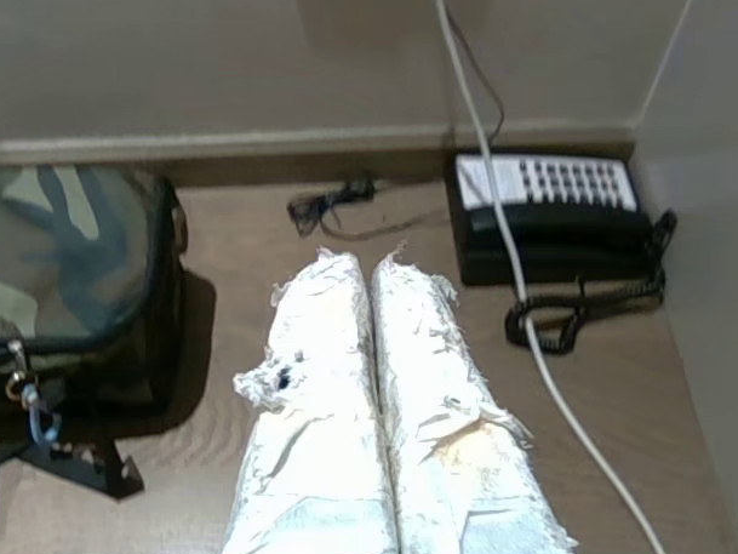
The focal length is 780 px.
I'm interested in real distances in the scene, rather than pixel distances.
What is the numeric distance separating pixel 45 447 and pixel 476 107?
594 millimetres

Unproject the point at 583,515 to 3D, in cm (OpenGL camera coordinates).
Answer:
(20.1, -22.6, -74.4)

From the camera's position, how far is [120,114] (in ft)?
2.882

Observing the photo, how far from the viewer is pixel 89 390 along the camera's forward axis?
70.9 centimetres

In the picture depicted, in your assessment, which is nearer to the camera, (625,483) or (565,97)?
(625,483)

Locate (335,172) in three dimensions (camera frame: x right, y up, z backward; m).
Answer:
(-0.043, 0.124, -0.957)

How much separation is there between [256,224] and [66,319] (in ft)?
1.044

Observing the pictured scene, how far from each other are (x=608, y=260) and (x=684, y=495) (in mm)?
255

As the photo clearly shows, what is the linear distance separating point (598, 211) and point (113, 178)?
1.661 feet

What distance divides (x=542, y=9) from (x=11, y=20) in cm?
52.8

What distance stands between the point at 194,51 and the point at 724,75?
0.509m

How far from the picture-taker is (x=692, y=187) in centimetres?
81.4

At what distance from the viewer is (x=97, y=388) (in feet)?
2.324

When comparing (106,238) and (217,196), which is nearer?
(106,238)

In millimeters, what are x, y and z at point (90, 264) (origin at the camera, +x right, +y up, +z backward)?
(-252, 11, -688)

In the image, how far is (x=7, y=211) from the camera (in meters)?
0.706

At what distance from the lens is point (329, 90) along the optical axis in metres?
0.872

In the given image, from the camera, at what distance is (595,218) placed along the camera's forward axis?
2.824 feet

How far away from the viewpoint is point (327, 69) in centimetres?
85.0

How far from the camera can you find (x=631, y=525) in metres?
0.739

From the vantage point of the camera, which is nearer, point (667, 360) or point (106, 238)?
point (106, 238)
